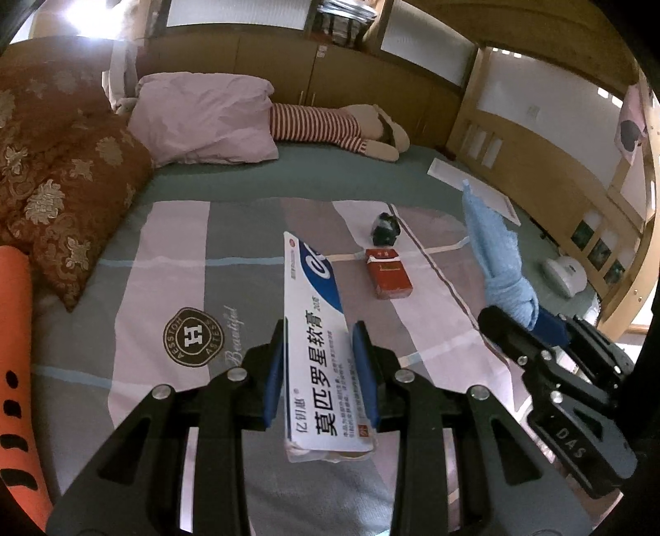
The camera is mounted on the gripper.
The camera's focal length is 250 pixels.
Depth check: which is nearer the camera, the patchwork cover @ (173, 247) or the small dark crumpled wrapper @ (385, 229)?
Of the patchwork cover @ (173, 247) and the small dark crumpled wrapper @ (385, 229), the camera is closer to the patchwork cover.
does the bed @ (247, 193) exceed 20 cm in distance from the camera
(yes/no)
Yes
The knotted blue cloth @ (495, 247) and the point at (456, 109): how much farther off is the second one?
The depth of the point at (456, 109) exceeds that of the knotted blue cloth @ (495, 247) by 119.8 cm.
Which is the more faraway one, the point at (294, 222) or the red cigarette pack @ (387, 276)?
From the camera's viewpoint, the farther of the point at (294, 222) and the red cigarette pack @ (387, 276) is the point at (294, 222).
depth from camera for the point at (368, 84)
The distance from the camera to the point at (368, 84) is 109.8 cm.
